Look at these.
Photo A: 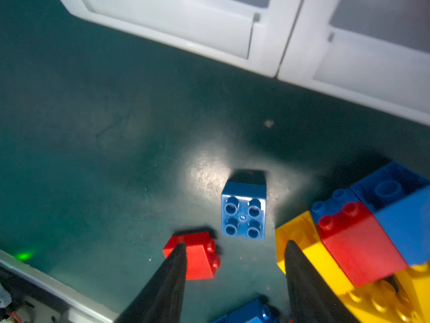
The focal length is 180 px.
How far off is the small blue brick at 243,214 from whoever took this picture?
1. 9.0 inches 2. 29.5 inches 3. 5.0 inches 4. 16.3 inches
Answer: 3. 5.0 inches
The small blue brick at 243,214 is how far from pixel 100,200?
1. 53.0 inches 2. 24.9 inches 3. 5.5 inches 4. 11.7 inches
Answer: 3. 5.5 inches
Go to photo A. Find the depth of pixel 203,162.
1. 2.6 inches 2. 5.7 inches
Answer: 2. 5.7 inches
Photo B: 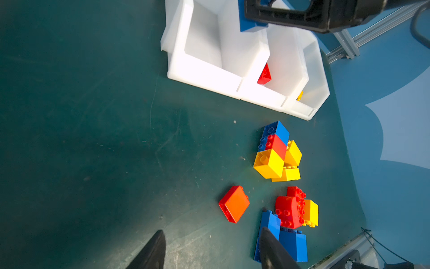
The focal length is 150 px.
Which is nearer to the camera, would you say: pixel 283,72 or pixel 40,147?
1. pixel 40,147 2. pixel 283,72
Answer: 1. pixel 40,147
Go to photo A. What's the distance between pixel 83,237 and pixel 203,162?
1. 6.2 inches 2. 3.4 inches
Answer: 1. 6.2 inches
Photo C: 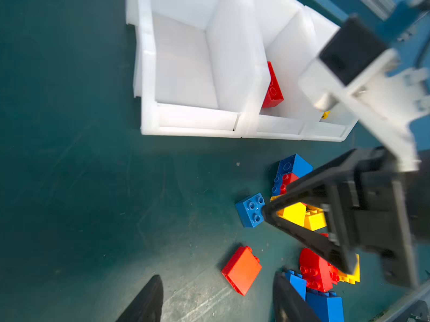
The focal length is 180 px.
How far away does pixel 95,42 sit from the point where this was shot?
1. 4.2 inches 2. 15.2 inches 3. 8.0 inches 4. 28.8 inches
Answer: 3. 8.0 inches
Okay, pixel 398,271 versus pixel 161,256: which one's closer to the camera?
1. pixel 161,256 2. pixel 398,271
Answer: 2. pixel 398,271
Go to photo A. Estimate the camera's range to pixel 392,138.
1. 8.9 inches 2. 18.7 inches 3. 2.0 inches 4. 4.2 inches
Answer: 4. 4.2 inches
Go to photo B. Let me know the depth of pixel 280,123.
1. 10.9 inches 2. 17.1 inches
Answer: 1. 10.9 inches
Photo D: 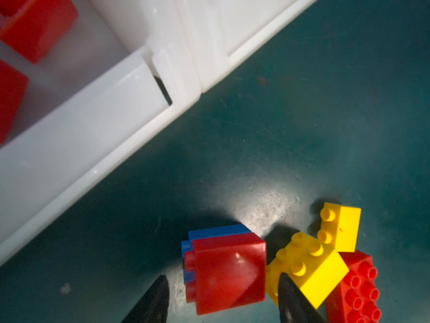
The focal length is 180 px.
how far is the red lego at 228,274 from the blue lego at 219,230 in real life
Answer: 0.9 inches
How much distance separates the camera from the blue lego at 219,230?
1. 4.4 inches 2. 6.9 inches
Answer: 1. 4.4 inches
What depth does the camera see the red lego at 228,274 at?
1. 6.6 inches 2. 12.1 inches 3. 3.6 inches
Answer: 3. 3.6 inches
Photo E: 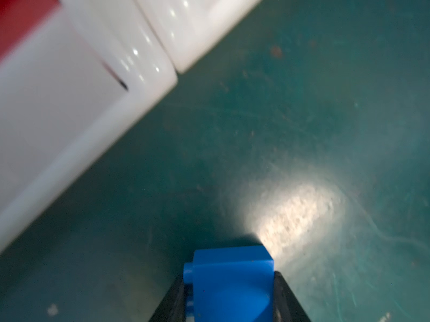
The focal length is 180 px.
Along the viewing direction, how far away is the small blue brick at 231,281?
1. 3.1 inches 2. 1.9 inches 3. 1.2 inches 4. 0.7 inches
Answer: 1. 3.1 inches
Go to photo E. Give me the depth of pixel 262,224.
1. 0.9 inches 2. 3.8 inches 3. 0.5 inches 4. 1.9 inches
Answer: 2. 3.8 inches
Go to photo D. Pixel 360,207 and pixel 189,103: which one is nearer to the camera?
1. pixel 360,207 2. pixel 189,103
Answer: 2. pixel 189,103
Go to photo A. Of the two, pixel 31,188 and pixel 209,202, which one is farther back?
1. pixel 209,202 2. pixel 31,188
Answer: 2. pixel 31,188
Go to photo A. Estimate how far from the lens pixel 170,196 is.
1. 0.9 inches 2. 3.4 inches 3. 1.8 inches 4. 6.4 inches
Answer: 4. 6.4 inches
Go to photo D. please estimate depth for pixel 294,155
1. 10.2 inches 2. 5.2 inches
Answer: 2. 5.2 inches
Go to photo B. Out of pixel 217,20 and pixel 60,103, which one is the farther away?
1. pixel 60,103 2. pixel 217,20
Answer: 2. pixel 217,20
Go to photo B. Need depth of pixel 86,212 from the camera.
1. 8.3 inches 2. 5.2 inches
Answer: 2. 5.2 inches
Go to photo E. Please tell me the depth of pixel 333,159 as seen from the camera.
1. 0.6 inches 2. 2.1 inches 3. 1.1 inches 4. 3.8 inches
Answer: 4. 3.8 inches
